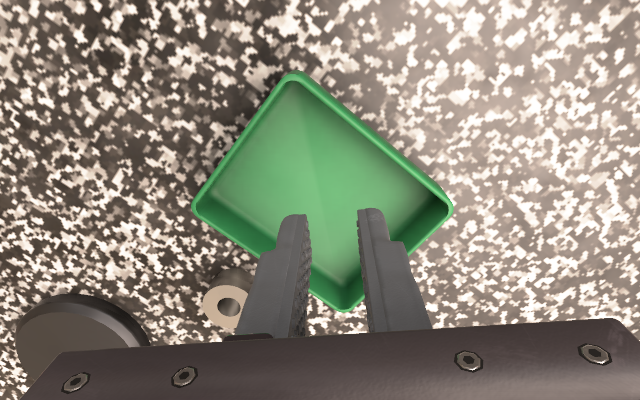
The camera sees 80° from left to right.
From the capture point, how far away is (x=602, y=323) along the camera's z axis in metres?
0.070

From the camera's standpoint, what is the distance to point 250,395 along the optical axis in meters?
0.064

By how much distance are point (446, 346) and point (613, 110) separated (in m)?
0.224

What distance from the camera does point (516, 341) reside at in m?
0.068

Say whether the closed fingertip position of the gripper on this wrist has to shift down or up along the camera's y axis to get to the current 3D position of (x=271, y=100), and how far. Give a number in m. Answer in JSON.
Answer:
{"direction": "up", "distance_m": 0.064}

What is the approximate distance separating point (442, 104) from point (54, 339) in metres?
0.315

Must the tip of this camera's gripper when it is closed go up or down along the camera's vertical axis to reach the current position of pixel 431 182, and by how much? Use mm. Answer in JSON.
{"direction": "up", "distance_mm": 24}

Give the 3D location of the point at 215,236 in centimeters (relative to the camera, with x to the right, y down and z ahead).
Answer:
(-7.1, 2.5, 26.0)

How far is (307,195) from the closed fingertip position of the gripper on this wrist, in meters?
0.083

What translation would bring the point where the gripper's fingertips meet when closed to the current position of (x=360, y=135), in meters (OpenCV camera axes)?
(0.018, -0.052, 0.064)

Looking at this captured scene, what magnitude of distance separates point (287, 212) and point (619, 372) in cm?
20.0

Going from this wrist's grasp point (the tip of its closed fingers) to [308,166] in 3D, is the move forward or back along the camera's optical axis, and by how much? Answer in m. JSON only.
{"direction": "forward", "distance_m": 0.072}

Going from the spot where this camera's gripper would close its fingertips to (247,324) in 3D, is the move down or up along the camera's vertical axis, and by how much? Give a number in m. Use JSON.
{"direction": "down", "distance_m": 0.019}

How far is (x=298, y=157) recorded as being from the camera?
0.765 ft

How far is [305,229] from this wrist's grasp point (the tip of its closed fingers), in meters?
0.017

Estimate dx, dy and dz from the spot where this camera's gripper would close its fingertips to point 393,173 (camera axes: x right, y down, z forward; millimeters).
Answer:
(39, -30, 72)

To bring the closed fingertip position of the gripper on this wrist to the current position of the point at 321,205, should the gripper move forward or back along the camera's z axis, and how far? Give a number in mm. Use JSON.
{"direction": "forward", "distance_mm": 82}

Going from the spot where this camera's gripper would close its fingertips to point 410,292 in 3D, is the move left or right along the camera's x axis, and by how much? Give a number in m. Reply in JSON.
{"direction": "right", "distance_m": 0.019}

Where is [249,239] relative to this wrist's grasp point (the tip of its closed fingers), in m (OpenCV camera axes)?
(-0.049, 0.011, 0.072)

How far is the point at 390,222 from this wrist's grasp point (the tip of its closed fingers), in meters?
0.094
